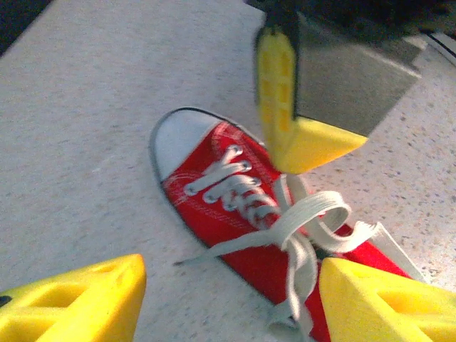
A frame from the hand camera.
Input: Viewed from the camera, which direction does the red shoe move if it trades places with the white toe cap located at [181, 131]: right or left?
Output: left
Input: To switch this shot from landscape to portrait, suppose you rotate it a quarter turn to the left, counterclockwise. Would the white toe cap located at [181, 131] then sit above or below the red shoe?
Output: below
